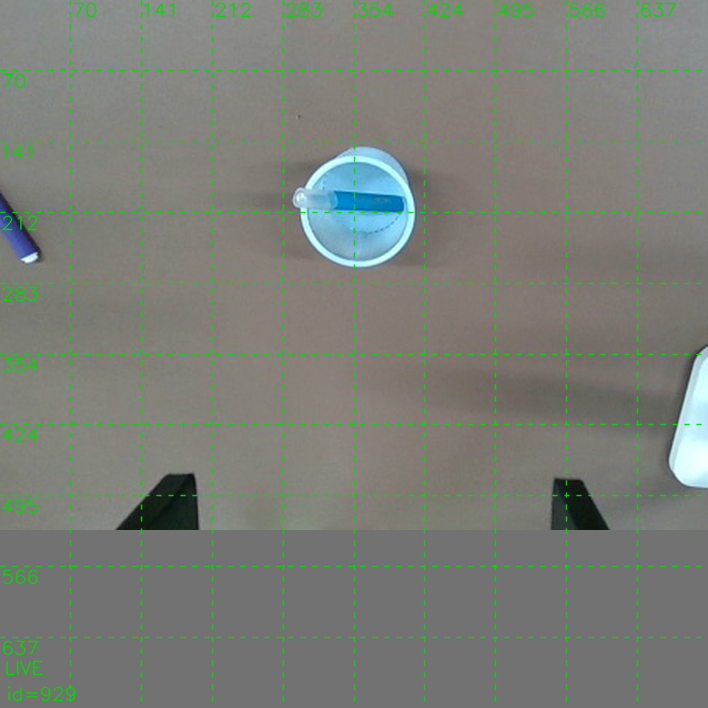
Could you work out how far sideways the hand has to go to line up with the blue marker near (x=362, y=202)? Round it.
From here, 4 cm to the left.
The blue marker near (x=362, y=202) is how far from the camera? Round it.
I'd say 54 cm.
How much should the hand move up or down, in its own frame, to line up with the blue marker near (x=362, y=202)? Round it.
8 cm up in the wrist view.
